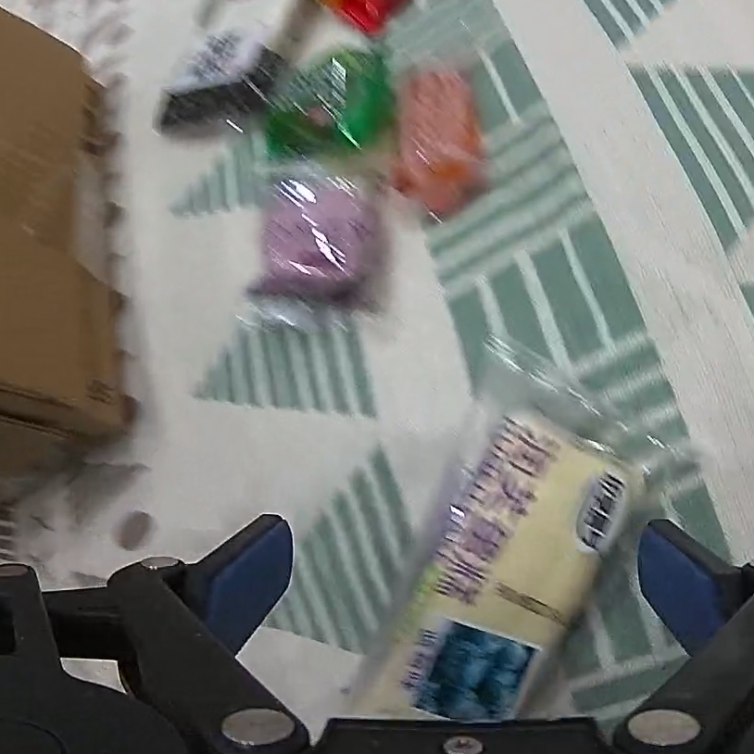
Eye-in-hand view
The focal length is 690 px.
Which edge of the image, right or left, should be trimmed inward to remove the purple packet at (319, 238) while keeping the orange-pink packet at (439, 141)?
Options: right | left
left
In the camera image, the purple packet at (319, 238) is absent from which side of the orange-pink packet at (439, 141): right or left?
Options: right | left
right
